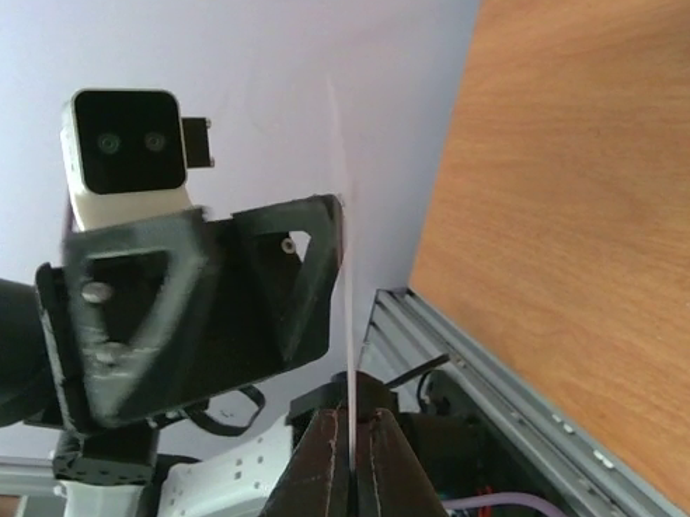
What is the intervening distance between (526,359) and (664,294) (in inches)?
5.09

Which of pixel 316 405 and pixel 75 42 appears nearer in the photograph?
pixel 316 405

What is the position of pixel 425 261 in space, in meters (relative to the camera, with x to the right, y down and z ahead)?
(0.089, 0.003, 0.613)

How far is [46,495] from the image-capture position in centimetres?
71.5

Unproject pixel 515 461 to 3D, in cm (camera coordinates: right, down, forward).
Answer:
(11.7, 14.0, 38.1)

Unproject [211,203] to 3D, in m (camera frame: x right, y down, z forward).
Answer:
(-0.158, -0.065, 0.653)

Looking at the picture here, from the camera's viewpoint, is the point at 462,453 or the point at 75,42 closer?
the point at 462,453

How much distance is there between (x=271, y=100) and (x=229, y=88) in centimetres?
4.9

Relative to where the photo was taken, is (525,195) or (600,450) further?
(525,195)

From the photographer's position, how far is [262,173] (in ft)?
2.145

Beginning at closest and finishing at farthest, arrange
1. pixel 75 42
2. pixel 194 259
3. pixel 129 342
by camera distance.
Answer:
pixel 194 259 < pixel 129 342 < pixel 75 42

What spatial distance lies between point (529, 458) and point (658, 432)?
111mm

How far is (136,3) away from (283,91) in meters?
0.179

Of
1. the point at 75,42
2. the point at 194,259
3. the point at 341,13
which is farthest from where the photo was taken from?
the point at 341,13

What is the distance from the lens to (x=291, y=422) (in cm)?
40.4

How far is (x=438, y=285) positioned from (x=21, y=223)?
460 millimetres

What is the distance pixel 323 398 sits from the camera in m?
0.385

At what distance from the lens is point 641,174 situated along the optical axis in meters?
0.328

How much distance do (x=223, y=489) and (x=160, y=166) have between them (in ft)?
0.980

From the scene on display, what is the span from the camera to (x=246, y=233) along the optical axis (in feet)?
0.717

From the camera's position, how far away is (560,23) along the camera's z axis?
0.436m

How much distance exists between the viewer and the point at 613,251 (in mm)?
341

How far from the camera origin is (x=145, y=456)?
0.304 m
